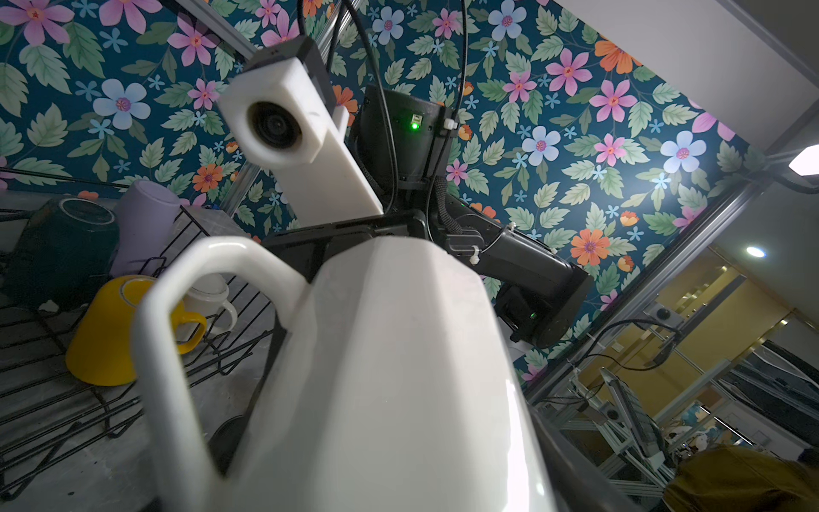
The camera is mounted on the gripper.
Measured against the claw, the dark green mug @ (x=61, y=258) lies left.
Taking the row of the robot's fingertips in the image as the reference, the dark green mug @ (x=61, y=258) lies above it.
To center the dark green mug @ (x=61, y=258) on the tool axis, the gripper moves 37 centimeters to the left and 5 centimeters down.
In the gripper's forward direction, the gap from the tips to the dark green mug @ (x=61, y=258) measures 23 centimeters.
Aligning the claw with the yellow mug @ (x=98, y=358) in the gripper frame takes 31 centimeters to the left and 14 centimeters down.
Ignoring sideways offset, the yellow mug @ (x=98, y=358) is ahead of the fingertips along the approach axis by 17 centimeters.
